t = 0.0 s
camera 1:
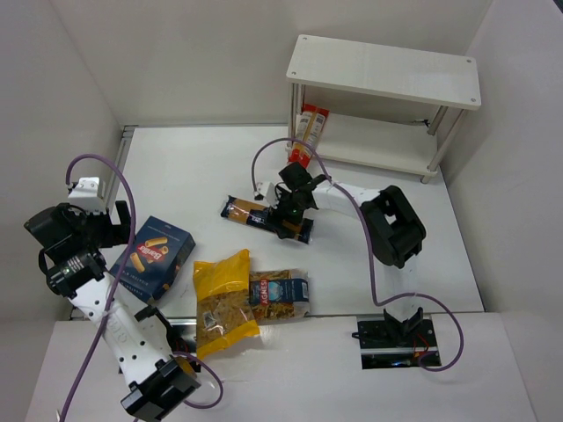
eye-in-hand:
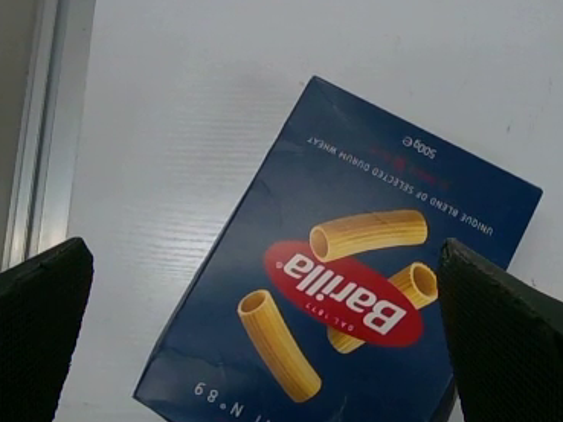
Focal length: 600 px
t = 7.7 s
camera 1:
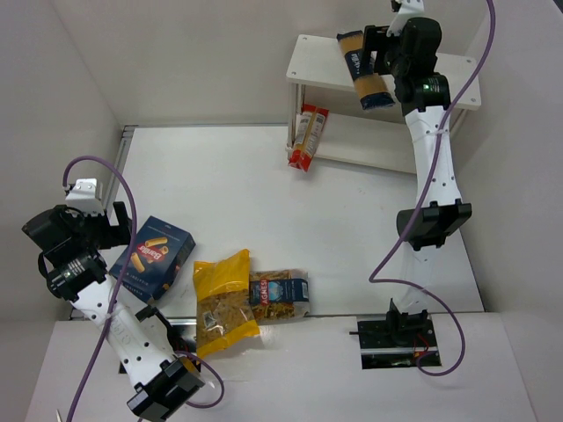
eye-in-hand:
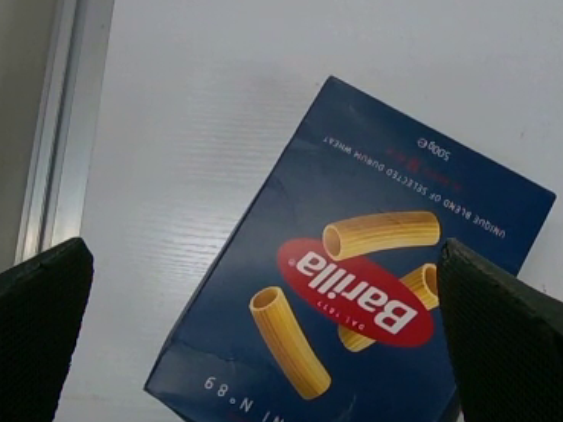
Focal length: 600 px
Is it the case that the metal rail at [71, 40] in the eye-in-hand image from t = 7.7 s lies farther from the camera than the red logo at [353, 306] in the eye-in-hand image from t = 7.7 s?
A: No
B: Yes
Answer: B: Yes
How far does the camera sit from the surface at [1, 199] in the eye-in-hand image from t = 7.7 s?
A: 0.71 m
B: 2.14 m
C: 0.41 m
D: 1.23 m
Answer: C: 0.41 m
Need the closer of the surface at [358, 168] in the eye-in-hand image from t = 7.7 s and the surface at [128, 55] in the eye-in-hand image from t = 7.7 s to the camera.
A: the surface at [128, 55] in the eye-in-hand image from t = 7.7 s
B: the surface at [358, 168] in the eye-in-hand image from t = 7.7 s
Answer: B: the surface at [358, 168] in the eye-in-hand image from t = 7.7 s
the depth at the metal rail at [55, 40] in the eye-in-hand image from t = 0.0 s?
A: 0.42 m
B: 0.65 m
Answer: A: 0.42 m
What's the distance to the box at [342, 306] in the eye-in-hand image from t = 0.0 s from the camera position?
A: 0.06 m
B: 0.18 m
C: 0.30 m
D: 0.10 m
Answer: C: 0.30 m
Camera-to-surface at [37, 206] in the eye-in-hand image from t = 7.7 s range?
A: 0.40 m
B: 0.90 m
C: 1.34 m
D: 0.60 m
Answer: A: 0.40 m
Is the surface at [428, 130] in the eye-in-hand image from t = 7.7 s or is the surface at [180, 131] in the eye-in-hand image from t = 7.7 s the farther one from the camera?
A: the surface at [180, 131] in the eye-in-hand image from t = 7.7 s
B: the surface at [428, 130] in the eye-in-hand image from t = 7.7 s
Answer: A: the surface at [180, 131] in the eye-in-hand image from t = 7.7 s
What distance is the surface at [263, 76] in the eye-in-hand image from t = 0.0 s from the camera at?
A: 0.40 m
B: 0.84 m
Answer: A: 0.40 m
